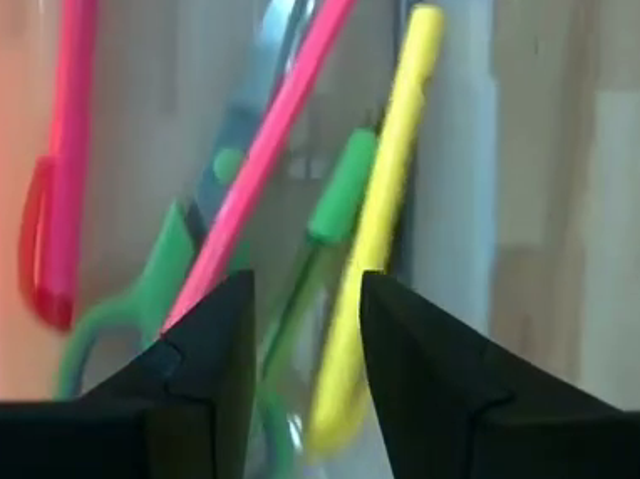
| sideways alignment to the green pen at pixel (334,201) (cm) | right: 1 |
| the yellow pen at pixel (384,176) forward separation from fingertips along the approach axis (cm) | 5 |
| the green pen at pixel (334,201) forward distance from tips along the approach axis (cm) | 5 |
